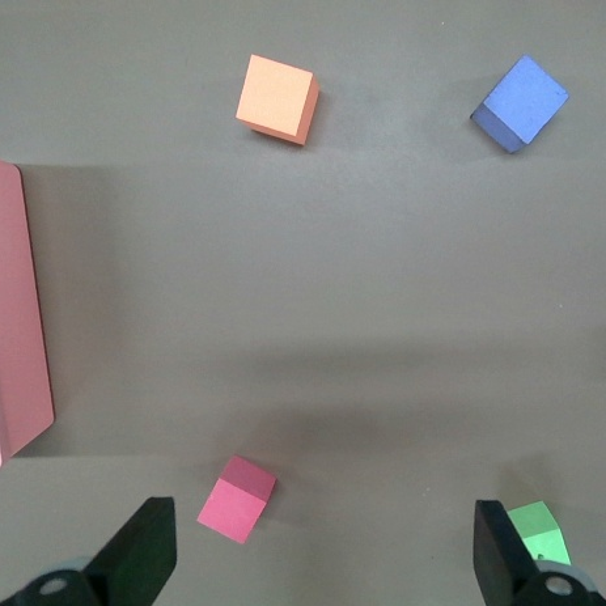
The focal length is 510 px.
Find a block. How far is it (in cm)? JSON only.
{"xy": [280, 92], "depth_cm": 47.5}
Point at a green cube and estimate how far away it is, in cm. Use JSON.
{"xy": [533, 520], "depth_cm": 57.6}
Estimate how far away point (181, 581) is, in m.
0.626
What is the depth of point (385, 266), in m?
0.560
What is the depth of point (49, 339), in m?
0.581
